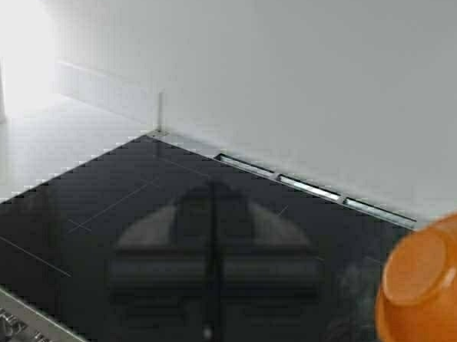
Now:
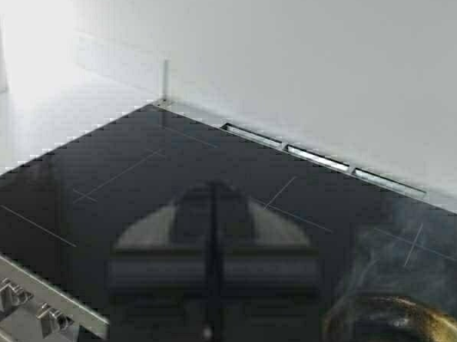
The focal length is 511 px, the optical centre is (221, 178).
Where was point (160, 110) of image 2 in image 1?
[155, 140]
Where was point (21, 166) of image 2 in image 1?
[15, 196]
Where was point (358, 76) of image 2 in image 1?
[349, 107]
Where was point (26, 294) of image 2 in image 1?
[19, 324]
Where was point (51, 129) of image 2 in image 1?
[46, 159]
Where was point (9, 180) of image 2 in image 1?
[3, 211]
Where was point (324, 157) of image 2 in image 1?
[318, 188]
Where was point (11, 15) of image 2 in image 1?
[8, 48]
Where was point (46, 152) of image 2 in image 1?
[40, 183]
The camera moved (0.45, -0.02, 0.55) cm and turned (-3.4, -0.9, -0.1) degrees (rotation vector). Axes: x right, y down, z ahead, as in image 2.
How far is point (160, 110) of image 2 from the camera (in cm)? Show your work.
Same point in image 1: (155, 140)
Lens distortion: small
Corrected for the turn = (155, 140) rotated by (3.4, 0.9, 0.1) degrees = (163, 109)
Disparity in x = 163 - 160 = 3 px, too small to triangulate
Depth: about 112.0 cm
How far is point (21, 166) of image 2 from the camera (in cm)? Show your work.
Same point in image 1: (15, 196)
Lens distortion: small
Corrected for the turn = (15, 196) rotated by (3.4, 0.9, 0.1) degrees = (24, 165)
Disparity in x = 24 - 21 = 3 px, too small to triangulate
Depth: about 88.1 cm
